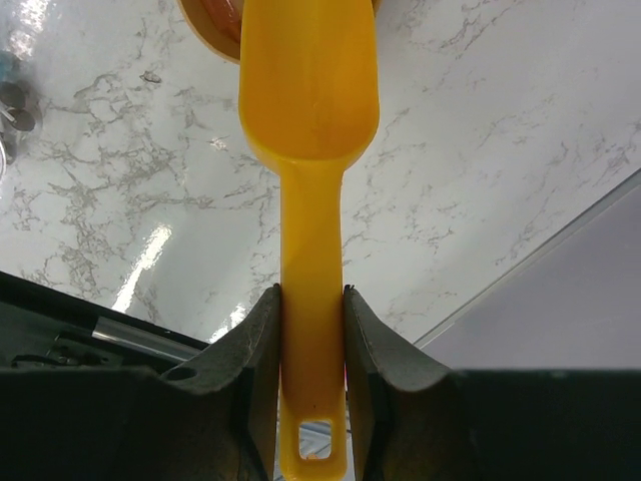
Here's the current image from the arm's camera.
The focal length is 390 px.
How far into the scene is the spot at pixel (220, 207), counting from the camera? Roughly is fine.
318 mm
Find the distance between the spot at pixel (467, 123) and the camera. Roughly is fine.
290 mm
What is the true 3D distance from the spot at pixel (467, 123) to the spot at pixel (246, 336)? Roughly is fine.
257 mm
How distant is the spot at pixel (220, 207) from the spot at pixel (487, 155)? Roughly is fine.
216 mm
